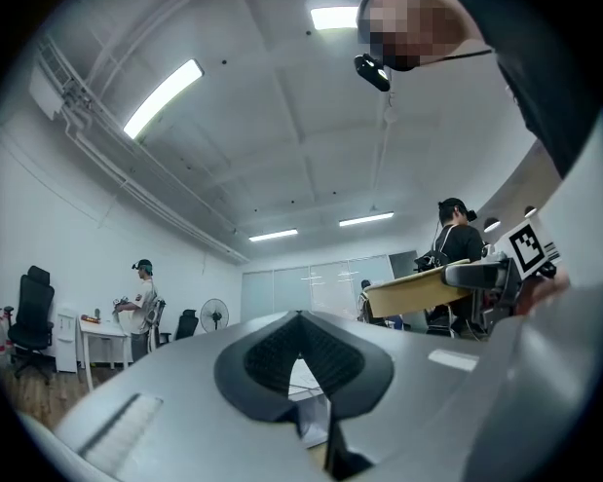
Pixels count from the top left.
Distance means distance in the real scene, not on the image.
distance between pixel (369, 315) and pixel (207, 259):
13.3ft.
nearer item, pixel (207, 259) vs pixel (369, 315):
Pixel (369, 315).
distance from camera to pixel (268, 309):
13.4ft.
distance camera to pixel (413, 154):
8.4ft.
spatial distance pixel (215, 182) to pixel (268, 309):
12.1ft.
pixel (389, 250) depth (from camera):
13.1ft.
closer: pixel (368, 253) or pixel (215, 182):
Pixel (215, 182).
